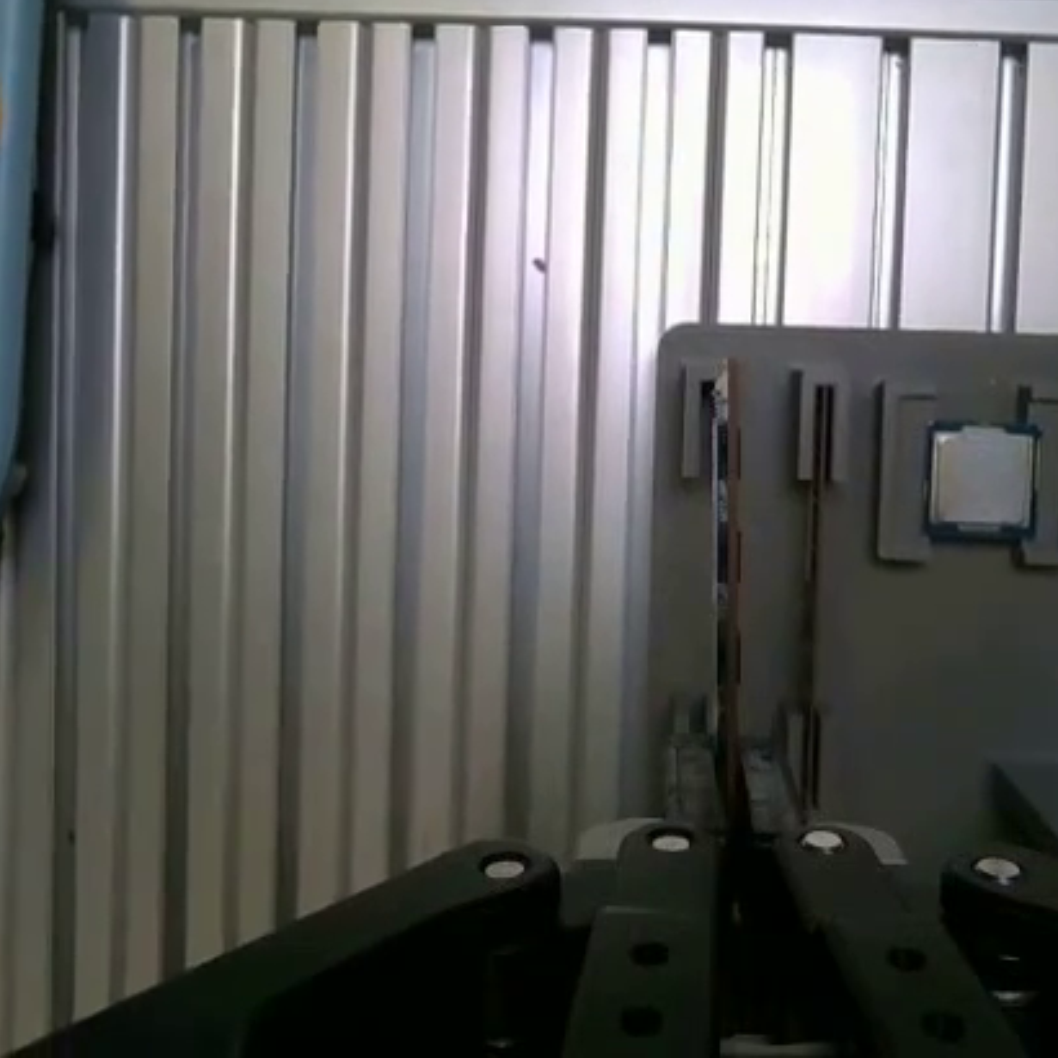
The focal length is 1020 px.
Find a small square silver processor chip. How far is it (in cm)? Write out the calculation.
Position in the image: (984, 465)
Endpoints: (980, 538), (984, 427)
Size in the image = √((984 - 980)² + (538 - 427)²) = 111 px
True size ≈ 3.6 cm
Depth = focal length · true size / size in the image = 1020 · 3.6 / 111 = 33.1 cm
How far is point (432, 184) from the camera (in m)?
0.343
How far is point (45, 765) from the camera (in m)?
0.351
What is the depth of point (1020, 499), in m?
0.324
